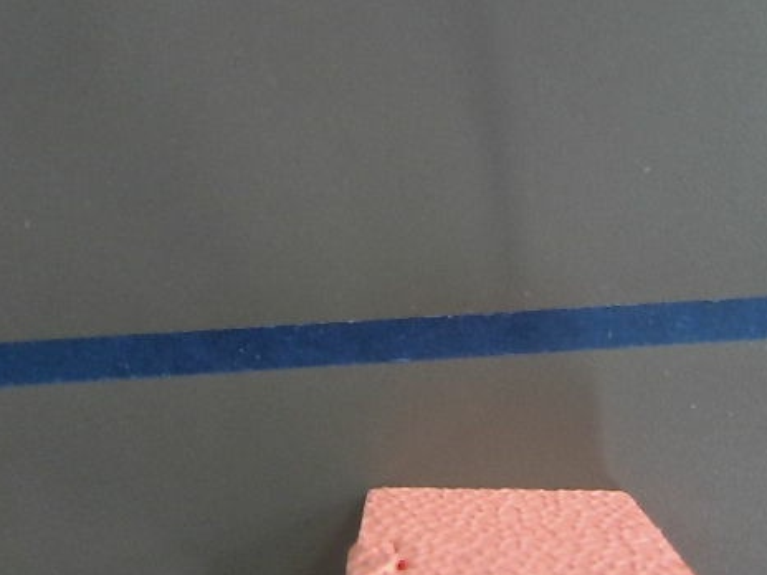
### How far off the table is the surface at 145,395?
It's 0.000 metres up.

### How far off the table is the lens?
It's 0.172 metres up.

